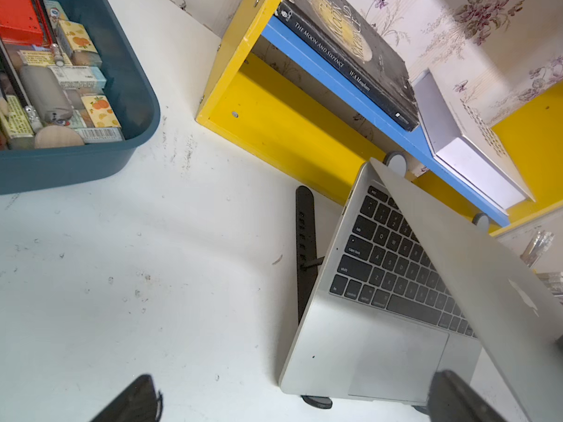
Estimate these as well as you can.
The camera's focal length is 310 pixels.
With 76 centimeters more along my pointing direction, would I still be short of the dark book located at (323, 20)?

no

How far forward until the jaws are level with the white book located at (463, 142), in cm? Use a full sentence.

In the pointing direction, the distance still to close between the jaws and the white book located at (463, 142) is 34.5 centimeters.

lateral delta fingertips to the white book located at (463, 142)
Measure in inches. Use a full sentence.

The TCP must translate sideways to align with the white book located at (463, 142), by 8.6 inches to the right.

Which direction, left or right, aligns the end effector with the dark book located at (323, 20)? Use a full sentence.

From the hand's current position, the dark book located at (323, 20) is to the right.

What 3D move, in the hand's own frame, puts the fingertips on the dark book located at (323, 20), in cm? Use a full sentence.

The hand-frame displacement from the fingertips to the dark book located at (323, 20) is 2.9 centimeters to the right, 10.7 centimeters up and 33.9 centimeters forward.

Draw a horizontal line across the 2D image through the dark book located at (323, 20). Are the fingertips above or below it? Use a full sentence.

In the 2D image, the fingertips are below the dark book located at (323, 20).

